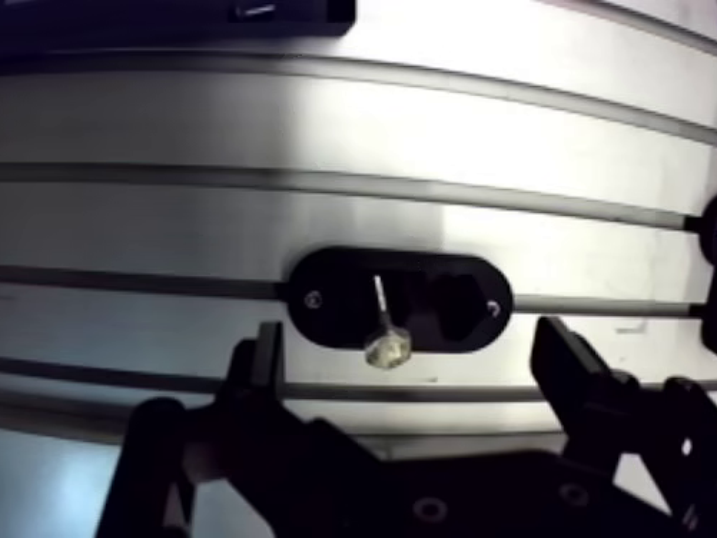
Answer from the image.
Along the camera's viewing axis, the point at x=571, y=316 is twenty-seven centimetres out.
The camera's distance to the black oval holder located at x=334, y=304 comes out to twenty-four centimetres.
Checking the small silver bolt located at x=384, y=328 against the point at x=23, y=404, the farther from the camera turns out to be the point at x=23, y=404.
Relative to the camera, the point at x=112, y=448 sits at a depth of twenty-four centimetres.
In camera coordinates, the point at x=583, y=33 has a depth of twenty-three centimetres.
